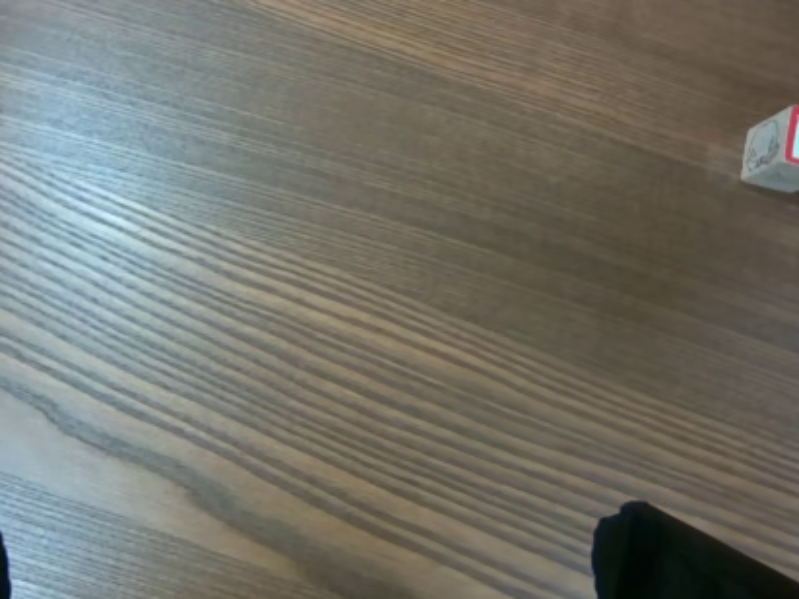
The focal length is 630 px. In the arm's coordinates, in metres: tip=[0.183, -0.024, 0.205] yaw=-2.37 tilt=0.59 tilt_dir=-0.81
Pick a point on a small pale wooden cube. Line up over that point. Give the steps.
Small pale wooden cube: pixel (798, 142)
Spot straight below the gripper: (303, 441)
Gap right in the picture: about 0.237 m
Gap up in the picture: about 0.146 m
Picture right, in the arm's axes = (cos(yaw), sin(yaw)) = (cos(-2.37), sin(-2.37)) = (-0.717, -0.697)
Picture up, in the arm's axes = (-sin(yaw), cos(yaw)) = (0.697, -0.717)
Move = gap right * picture right + gap up * picture up = 0.237 * (-0.717, -0.697) + 0.146 * (0.697, -0.717) = (-0.068, -0.270) m
New position = tip + move = (0.183, -0.024) + (-0.068, -0.270) = (0.115, -0.294) m
Length of the move = sqrt((-0.068)^2 + (-0.270)^2) = 0.278 m
Lined up before the move (within 0.02 m)? 0.278 >= 0.02, so no
